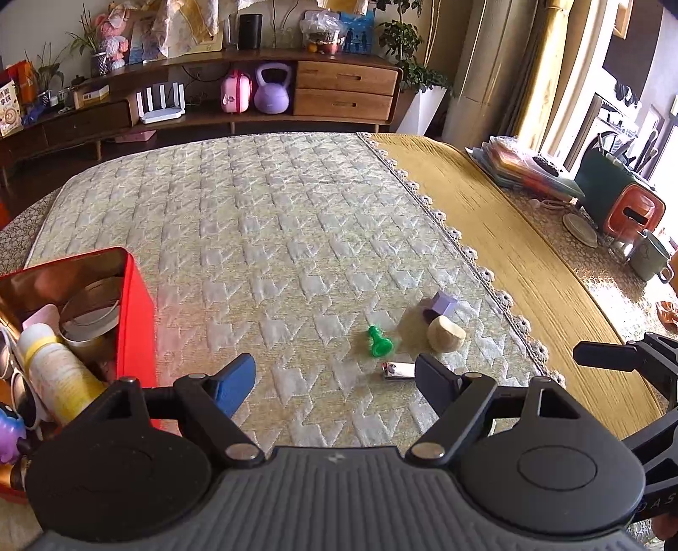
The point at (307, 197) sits thirty-seven centimetres from the camera.
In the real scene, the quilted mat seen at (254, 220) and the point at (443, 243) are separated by twenty-one centimetres, point to point.
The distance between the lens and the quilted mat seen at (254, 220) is thirty-three centimetres.
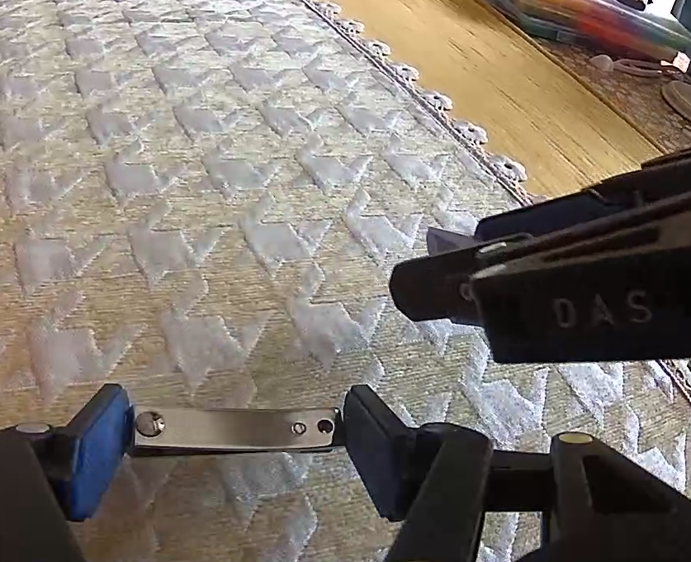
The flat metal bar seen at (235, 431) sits fourteen centimetres from the camera.
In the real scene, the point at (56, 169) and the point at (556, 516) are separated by twenty-four centimetres, point to point.
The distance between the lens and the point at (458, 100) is thirty-seven centimetres.
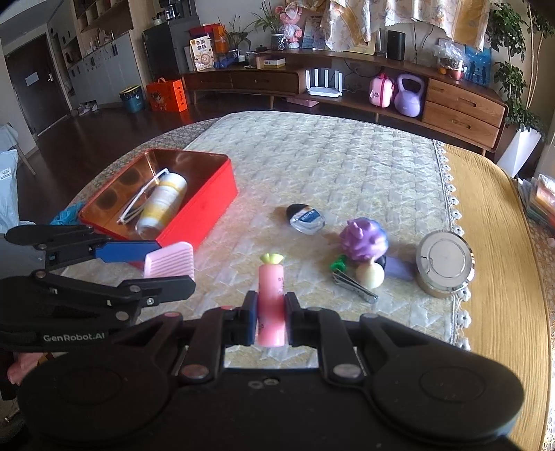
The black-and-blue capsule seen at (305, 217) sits thirty-two centimetres from the camera.
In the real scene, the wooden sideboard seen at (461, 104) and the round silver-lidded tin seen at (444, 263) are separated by one hundred forty-two centimetres, point to point.
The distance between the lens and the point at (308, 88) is one hundred sixty-one centimetres.
